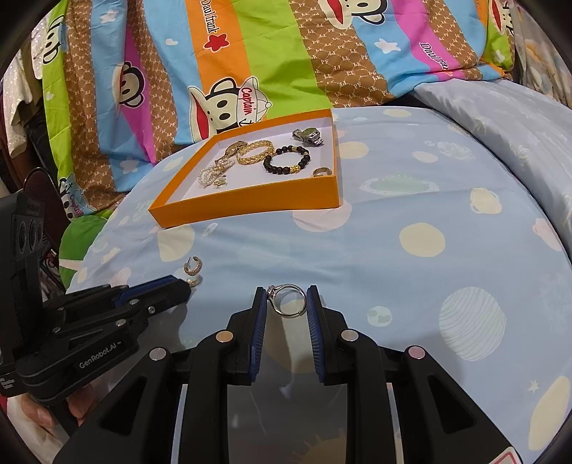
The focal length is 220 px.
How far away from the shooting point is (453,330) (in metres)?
0.091

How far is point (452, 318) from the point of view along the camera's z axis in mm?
96

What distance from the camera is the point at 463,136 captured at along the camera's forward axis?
8.38 inches

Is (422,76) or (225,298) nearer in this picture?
(225,298)

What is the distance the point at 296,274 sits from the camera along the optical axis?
0.149m

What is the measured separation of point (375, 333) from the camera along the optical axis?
10.7cm

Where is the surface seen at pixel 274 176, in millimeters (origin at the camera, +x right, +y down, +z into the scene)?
(-15, -74, 247)

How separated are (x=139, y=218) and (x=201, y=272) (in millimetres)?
206

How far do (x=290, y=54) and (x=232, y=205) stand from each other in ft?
1.498

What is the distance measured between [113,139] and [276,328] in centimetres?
71.8

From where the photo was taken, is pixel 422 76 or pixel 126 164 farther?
pixel 126 164

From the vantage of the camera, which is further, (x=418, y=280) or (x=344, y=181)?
(x=344, y=181)

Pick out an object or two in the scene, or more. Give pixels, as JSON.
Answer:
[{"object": "silver ring", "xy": [289, 301]}]

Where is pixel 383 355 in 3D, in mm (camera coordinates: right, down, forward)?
(36, 44, 71)

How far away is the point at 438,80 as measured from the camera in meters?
0.309

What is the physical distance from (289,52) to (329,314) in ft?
1.851

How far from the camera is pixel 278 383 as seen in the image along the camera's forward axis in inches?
4.07

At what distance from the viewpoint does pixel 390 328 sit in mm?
107
